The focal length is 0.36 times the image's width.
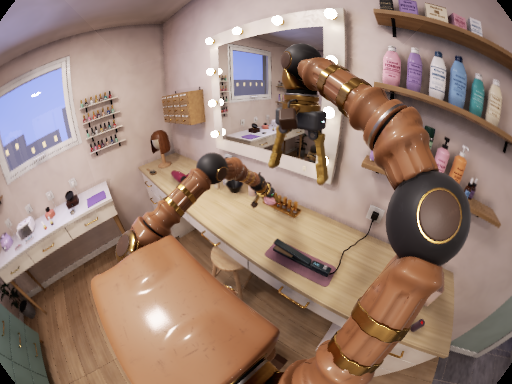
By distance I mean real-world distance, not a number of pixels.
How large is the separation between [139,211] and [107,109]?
48.66 inches

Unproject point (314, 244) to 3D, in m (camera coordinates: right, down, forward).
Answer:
(0.284, 0.255, 0.847)

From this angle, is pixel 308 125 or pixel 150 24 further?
pixel 150 24

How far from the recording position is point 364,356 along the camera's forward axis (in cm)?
10.1

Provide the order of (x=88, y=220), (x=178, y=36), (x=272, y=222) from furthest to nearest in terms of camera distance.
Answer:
(x=178, y=36) > (x=88, y=220) > (x=272, y=222)

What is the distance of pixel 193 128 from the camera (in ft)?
5.201

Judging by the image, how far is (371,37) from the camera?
465 mm

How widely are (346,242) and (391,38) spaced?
3.187 ft

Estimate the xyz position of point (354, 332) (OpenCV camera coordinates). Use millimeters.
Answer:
(92, 132, 121)

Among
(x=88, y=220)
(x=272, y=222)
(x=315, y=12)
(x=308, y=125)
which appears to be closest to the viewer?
(x=308, y=125)

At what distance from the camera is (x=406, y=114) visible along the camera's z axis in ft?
0.403

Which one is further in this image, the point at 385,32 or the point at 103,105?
the point at 103,105

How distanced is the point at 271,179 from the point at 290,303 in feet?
3.277

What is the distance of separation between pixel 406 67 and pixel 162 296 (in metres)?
1.014

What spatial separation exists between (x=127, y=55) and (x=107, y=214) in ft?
5.091

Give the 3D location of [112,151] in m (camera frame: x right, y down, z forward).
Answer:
(-1.470, -0.415, 1.472)

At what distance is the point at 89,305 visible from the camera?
3.364 ft

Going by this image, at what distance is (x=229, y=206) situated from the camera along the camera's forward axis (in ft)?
3.697

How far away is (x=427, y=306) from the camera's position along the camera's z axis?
0.444 m

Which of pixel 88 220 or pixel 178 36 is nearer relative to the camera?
pixel 88 220

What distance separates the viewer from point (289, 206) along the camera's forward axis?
41.18 inches

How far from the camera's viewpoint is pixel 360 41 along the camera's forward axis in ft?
1.659

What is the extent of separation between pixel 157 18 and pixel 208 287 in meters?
2.232
